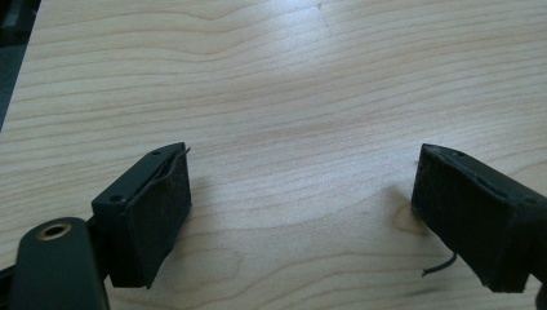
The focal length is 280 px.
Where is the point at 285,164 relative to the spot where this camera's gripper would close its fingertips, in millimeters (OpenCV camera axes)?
(-4, -3, 9)

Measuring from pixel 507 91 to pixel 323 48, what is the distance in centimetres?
9.4

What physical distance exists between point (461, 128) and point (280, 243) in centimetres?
9.5

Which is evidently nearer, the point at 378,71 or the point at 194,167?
the point at 194,167

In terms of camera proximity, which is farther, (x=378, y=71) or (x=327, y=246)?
(x=378, y=71)

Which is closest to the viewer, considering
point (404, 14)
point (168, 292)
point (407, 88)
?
point (168, 292)

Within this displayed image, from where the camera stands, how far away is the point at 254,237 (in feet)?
0.36

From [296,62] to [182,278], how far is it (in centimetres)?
11.4

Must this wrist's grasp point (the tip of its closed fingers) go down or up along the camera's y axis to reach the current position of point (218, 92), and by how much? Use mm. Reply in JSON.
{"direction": "up", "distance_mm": 39}

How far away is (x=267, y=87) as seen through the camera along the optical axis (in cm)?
14.3

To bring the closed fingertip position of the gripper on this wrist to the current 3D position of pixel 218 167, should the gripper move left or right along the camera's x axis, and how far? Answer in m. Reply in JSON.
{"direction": "left", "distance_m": 0.032}

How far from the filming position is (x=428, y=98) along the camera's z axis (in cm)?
13.7

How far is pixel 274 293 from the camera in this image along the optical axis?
0.10 metres

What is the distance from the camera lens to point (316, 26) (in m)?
0.16

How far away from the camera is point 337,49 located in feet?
0.50

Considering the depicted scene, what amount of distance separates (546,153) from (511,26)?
0.08 meters

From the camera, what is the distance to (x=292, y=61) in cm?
14.9

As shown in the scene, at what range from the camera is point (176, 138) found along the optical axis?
0.396ft

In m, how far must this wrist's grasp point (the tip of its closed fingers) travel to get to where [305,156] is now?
0.01

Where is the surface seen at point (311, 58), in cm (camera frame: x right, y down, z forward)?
(2.0, -5.2, 15.0)

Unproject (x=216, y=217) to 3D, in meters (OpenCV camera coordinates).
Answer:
(-0.021, 0.023, 0.103)

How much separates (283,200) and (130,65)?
0.368 feet

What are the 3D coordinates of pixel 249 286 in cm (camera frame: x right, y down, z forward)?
(-0.8, 4.3, 9.1)

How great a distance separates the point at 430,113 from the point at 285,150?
2.84 inches

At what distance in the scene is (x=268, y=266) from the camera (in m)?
0.10

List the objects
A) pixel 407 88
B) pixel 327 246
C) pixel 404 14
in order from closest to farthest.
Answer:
1. pixel 327 246
2. pixel 407 88
3. pixel 404 14
